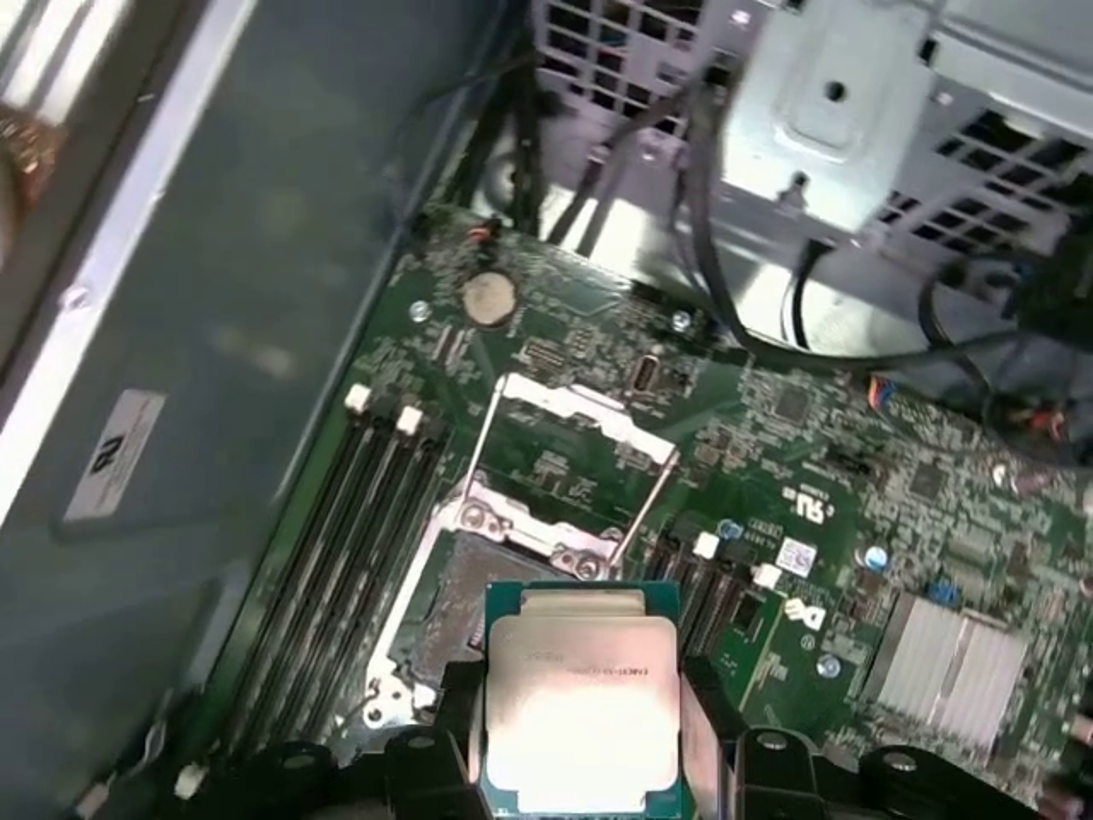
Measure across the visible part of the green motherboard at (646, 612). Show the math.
Physical size ≈ 29.8 cm
Opposite edges: (302, 468), (1039, 777)
Apparent size = √((1039 − 302)² + (777 − 468)²) = 799 px
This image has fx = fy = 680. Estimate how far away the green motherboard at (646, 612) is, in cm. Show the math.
Distance = focal length × physical size ÷ apparent size = 680 × 29.8 ÷ 799 = 25.4 cm
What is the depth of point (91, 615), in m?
0.167
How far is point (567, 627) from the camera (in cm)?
15.3
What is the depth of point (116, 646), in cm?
18.6
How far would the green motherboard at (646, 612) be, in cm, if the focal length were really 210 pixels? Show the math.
Distance = focal length × physical size ÷ apparent size = 210 × 29.8 ÷ 799 = 7.8 cm
